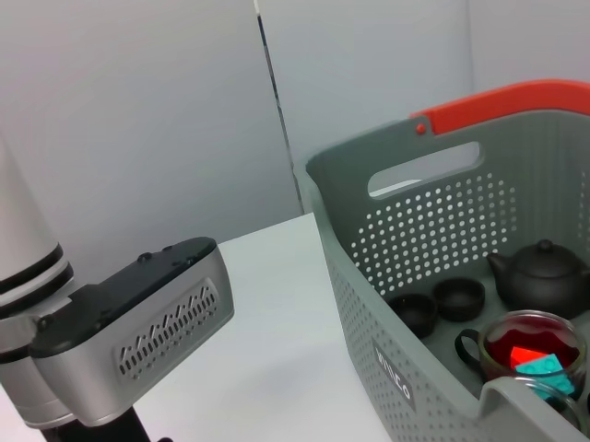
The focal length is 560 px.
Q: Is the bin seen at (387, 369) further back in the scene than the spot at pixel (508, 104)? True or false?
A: False.
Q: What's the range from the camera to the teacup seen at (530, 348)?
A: 449mm.
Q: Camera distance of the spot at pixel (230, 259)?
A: 715mm.
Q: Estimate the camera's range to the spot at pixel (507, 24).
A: 677mm.
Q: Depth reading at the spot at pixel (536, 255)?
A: 497mm.
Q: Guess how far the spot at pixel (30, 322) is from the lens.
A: 263mm.
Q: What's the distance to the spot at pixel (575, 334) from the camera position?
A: 422mm.
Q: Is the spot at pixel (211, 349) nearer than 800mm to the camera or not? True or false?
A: True.
